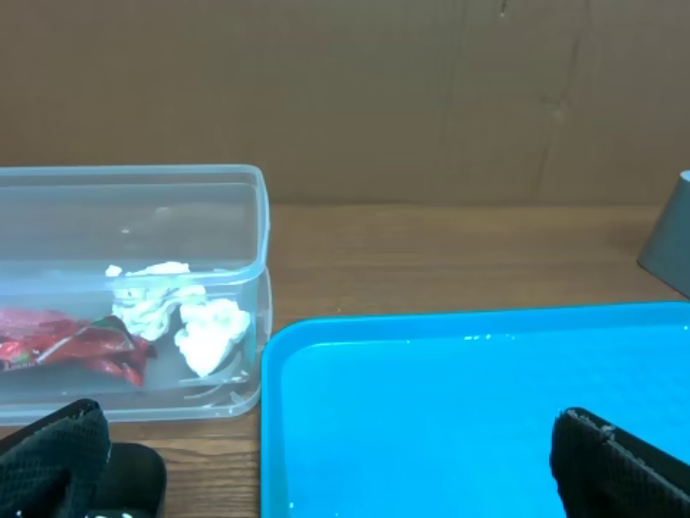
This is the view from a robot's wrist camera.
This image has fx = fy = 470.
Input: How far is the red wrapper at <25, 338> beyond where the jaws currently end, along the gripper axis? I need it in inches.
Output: 6.4 inches in the pointing direction.
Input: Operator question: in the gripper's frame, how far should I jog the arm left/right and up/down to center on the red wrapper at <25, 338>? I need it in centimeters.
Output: Move the gripper 18.7 centimeters left and 9.5 centimeters down.
